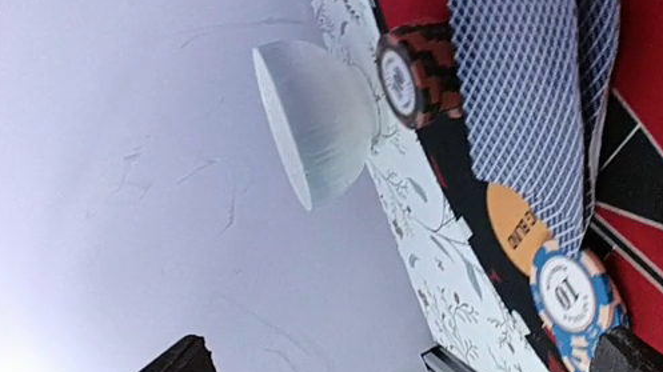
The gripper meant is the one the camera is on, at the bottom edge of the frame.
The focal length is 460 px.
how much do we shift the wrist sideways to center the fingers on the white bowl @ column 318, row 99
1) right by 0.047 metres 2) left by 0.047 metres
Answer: 2)
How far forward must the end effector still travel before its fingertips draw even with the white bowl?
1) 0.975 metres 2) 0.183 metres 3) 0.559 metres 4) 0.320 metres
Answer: 2)
